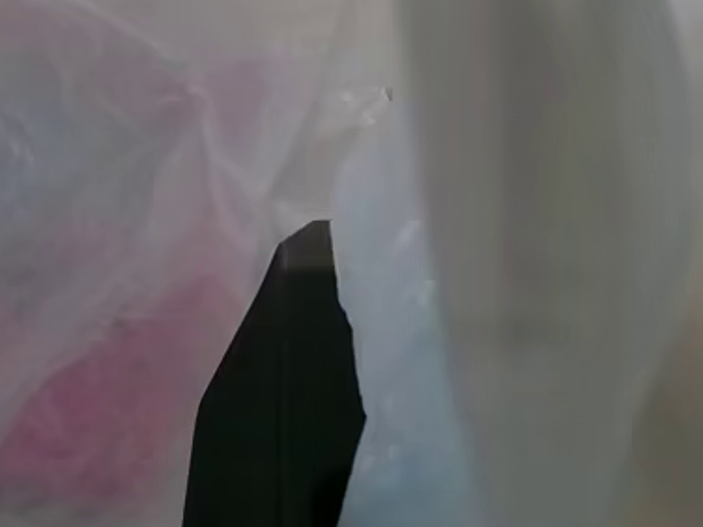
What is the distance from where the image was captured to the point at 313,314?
0.234 ft

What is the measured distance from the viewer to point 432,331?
76 mm

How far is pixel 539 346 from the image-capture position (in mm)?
88

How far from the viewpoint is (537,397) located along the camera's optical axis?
0.252 ft

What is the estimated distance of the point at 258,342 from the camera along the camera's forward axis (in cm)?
6.9

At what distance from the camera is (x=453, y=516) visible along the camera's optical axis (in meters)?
0.064

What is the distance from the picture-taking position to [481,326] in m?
0.082

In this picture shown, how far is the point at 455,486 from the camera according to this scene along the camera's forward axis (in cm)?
6.5

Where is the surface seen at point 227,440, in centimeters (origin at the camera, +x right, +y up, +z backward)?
(-1.1, -1.5, -6.5)

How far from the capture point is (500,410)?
2.87 inches
